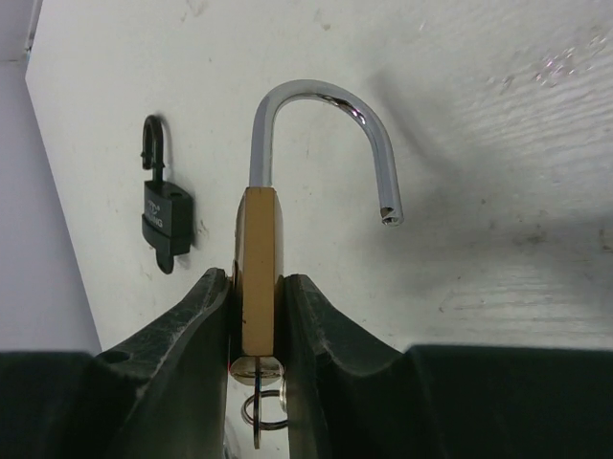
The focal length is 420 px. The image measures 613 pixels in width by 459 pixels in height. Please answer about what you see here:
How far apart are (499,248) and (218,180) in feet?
0.627

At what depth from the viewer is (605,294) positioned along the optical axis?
0.137 metres

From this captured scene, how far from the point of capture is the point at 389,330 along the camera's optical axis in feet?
0.672

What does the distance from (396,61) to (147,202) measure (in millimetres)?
239

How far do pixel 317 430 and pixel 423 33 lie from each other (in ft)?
0.476

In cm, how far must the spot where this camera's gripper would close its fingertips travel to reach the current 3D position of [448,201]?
8.1

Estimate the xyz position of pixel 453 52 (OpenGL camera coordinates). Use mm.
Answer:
(52, 63, -153)

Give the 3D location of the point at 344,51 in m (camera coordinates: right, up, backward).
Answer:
(0.016, 0.079, -0.187)

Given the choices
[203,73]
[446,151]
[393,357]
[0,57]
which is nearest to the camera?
[393,357]

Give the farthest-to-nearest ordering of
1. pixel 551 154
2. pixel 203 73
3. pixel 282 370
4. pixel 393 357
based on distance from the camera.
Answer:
pixel 203 73 > pixel 551 154 > pixel 282 370 > pixel 393 357

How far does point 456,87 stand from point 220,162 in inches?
6.71

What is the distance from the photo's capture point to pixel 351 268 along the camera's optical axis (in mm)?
214

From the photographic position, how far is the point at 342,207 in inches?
8.24

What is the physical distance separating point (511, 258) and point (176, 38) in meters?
0.259

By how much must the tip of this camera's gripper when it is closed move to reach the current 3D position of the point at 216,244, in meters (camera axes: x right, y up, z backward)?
(-0.051, 0.007, -0.166)

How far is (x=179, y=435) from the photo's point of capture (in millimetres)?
65

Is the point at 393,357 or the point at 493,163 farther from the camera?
the point at 493,163

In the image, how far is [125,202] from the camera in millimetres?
445

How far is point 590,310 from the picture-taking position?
0.461ft

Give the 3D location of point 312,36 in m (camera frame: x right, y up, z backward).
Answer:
(0.003, 0.092, -0.198)

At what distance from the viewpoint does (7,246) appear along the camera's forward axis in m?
0.679

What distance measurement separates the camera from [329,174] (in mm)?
211

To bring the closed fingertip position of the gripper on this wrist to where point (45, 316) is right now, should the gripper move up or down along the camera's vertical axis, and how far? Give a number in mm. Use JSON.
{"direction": "down", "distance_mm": 139}

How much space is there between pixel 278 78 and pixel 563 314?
166 mm

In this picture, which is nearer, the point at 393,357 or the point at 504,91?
the point at 393,357

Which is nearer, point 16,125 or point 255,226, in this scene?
point 255,226

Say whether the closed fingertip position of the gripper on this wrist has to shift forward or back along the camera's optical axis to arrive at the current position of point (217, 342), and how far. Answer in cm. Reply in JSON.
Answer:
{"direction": "back", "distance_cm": 4.1}
